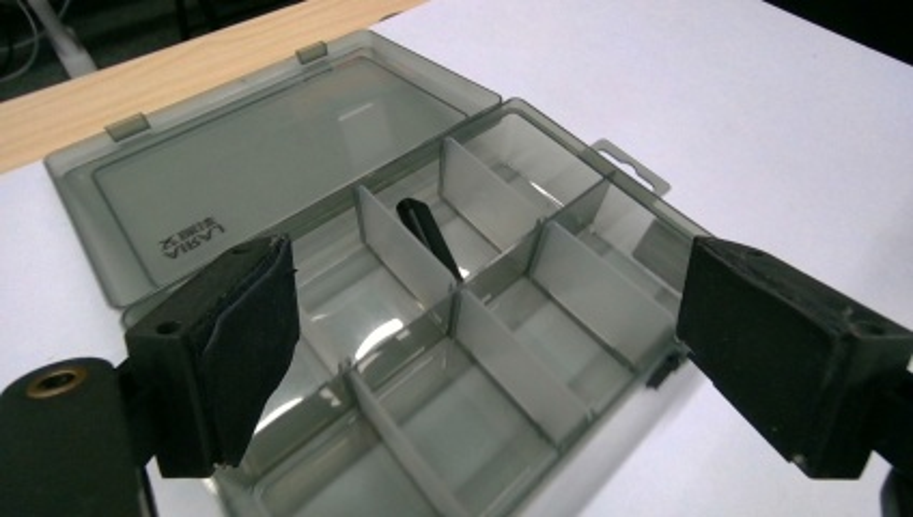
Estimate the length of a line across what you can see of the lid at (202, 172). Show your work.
Physical size ≈ 19.8 cm
Edge pixels: (81, 234), (428, 60)
Size in the image = √((428 − 81)² + (234 − 60)²) = 388 px
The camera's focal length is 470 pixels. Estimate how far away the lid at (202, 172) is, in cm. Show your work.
Distance from the camera = focal length × physical size ÷ size in the image = 470 × 19.8 ÷ 388 = 24.0 cm
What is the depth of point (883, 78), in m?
0.340
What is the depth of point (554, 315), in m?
0.210
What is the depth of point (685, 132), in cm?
29.1
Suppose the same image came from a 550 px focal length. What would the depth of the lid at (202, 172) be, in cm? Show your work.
Distance from the camera = focal length × physical size ÷ size in the image = 550 × 19.8 ÷ 388 = 28.1 cm
